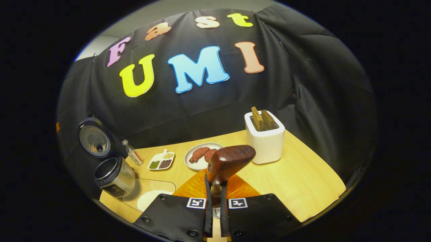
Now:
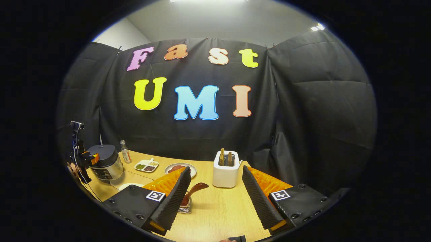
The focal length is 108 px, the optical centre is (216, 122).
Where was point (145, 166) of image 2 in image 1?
[160, 163]
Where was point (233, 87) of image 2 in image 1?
[236, 44]
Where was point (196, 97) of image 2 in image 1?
[195, 62]
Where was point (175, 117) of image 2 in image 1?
[178, 90]
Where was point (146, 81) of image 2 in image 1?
[132, 66]
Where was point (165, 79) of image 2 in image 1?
[152, 56]
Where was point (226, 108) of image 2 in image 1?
[234, 67]
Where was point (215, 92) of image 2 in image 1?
[217, 52]
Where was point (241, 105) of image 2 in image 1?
[250, 60]
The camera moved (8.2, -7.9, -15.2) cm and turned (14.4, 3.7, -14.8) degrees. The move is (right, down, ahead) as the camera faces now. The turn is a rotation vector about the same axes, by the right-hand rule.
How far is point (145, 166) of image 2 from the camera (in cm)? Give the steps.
In image 1: (160, 163)
Lens distortion: too large to triangulate
Depth ≈ 56.4 cm
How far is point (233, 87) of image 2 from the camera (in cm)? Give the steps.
In image 1: (236, 44)
Lens distortion: too large to triangulate
Depth ≈ 84.4 cm
